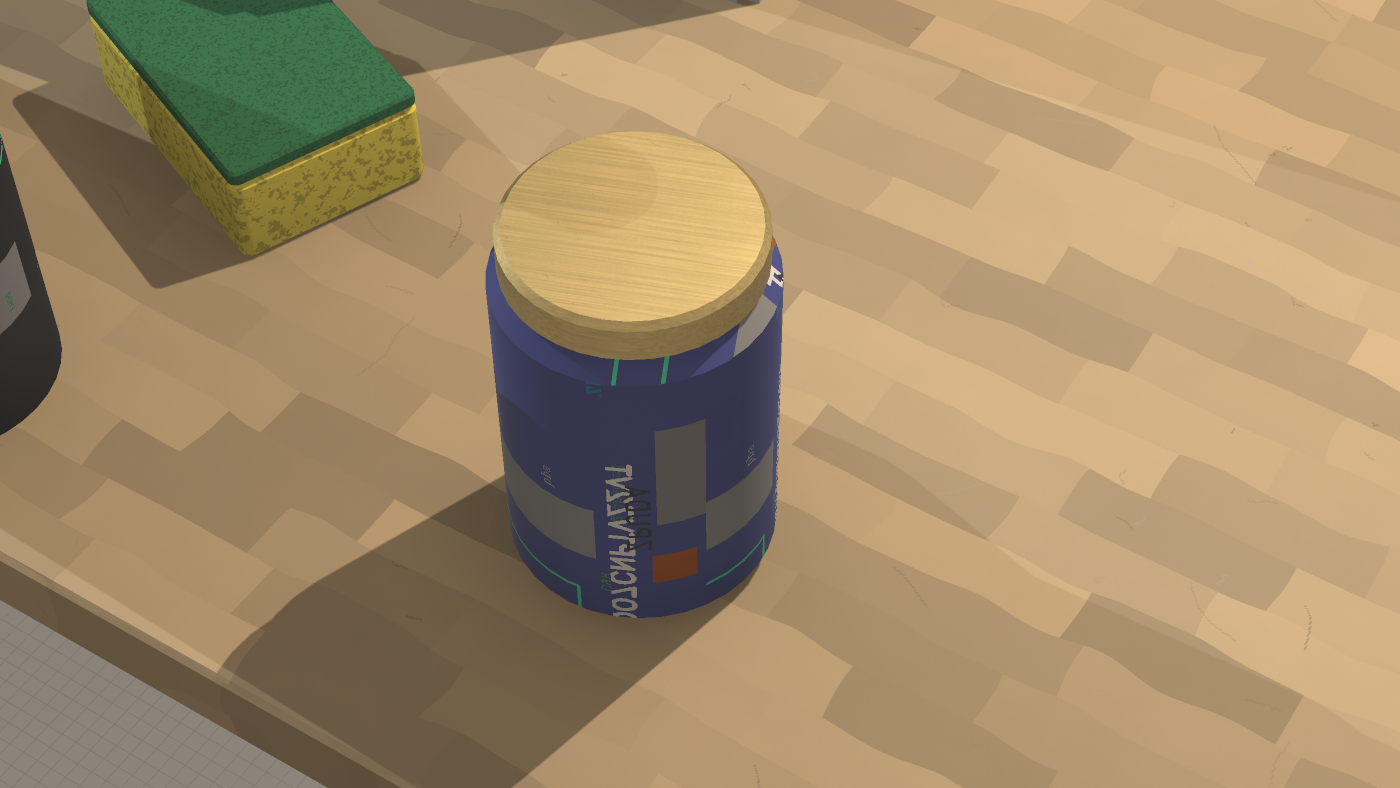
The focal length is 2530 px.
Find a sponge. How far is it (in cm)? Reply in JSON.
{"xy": [262, 107], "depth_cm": 84.9}
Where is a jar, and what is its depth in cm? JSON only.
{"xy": [637, 371], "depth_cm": 67.3}
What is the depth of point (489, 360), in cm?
82.9
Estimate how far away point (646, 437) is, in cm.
69.0
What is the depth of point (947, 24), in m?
0.94
